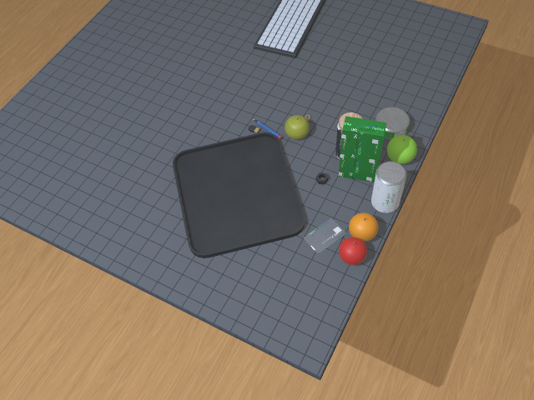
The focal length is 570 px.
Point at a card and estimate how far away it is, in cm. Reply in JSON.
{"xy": [324, 236], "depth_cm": 130.7}
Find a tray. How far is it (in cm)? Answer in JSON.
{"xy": [236, 195], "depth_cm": 137.9}
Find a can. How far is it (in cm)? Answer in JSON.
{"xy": [394, 122], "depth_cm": 143.6}
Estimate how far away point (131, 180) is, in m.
1.425
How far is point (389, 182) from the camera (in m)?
1.232
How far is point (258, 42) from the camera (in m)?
1.650
